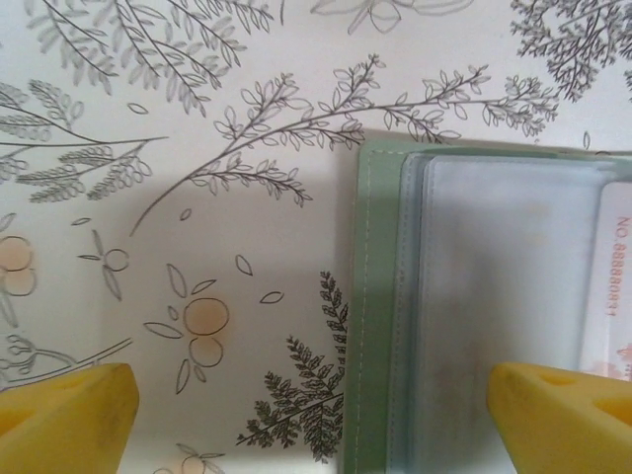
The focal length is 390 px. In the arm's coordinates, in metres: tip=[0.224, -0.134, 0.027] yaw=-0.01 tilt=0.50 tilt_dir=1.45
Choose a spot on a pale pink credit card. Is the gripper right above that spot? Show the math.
Pale pink credit card: pixel (617, 286)
Going straight down, the gripper lands at: (323, 359)
Error right in the image ≈ 0.080 m
Error up in the image ≈ 0.020 m
Image right, in the arm's axes = (cos(yaw), sin(yaw)) = (cos(-0.01), sin(-0.01)) = (1.000, -0.010)
Image up, in the arm's axes = (-sin(yaw), cos(yaw)) = (0.010, 1.000)
Move = error right × image right + error up × image up = 0.080 × (1.000, -0.010) + 0.020 × (0.010, 1.000) = (0.080, 0.019) m
Target = tip + move = (0.224, -0.134) + (0.080, 0.019) = (0.304, -0.115) m
Length of the move = √(0.080² + 0.019²) = 0.082 m
Lined up (within 0.02 m)? 0.082 ≥ 0.02, so no
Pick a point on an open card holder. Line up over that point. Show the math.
Open card holder: pixel (375, 296)
Going straight down, the gripper lands at: (323, 359)
Error right in the image ≈ 0.016 m
Error up in the image ≈ 0.018 m
Image right, in the arm's axes = (cos(yaw), sin(yaw)) = (cos(-0.01), sin(-0.01)) = (1.000, -0.010)
Image up, in the arm's axes = (-sin(yaw), cos(yaw)) = (0.010, 1.000)
Move = error right × image right + error up × image up = 0.016 × (1.000, -0.010) + 0.018 × (0.010, 1.000) = (0.016, 0.018) m
Target = tip + move = (0.224, -0.134) + (0.016, 0.018) = (0.240, -0.116) m
Length of the move = √(0.016² + 0.018²) = 0.024 m
Lined up before the move (within 0.02 m)? 0.024 ≥ 0.02, so no
